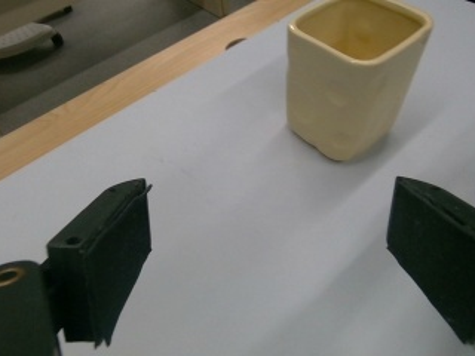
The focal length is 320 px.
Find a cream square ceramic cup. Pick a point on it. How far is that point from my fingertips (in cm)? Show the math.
Where the fingertips would meet: at (265, 196), depth ≈ 11.2 cm
Cream square ceramic cup: at (356, 39), depth ≈ 27.7 cm
Forward = object depth - fingertip depth = 27.7 - 11.2 = 16.5 cm
Right of the fingertips ≈ 9.5 cm
Down from the fingertips ≈ -12.7 cm
Straight-line distance = √(forward² + right² + down²) = √(16.5² + 9.5² + (-12.7)²) = 22.9 cm
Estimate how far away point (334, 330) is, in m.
0.213
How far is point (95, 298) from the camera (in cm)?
6.7
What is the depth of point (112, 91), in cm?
41.8
